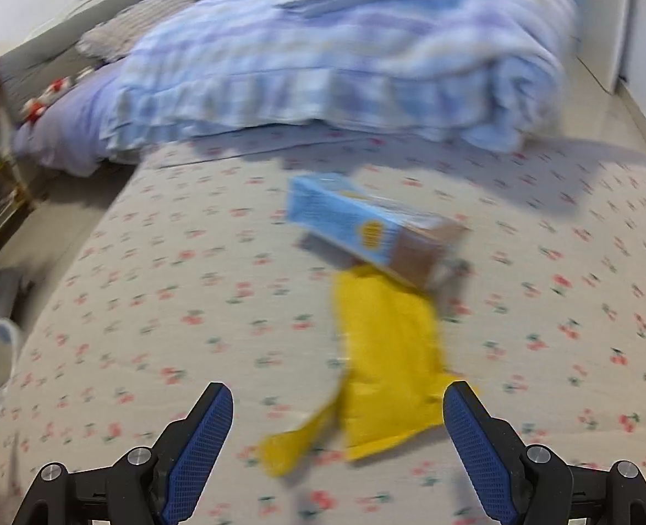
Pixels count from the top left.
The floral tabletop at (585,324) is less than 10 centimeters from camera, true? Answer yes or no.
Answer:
no
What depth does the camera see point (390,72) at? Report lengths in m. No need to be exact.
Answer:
0.26 meters
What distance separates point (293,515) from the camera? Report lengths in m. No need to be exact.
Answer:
0.14 meters
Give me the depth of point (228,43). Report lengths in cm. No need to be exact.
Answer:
33 centimeters
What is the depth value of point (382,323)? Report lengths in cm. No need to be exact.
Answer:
19 centimeters
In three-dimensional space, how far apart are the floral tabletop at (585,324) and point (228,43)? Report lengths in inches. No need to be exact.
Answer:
17 inches
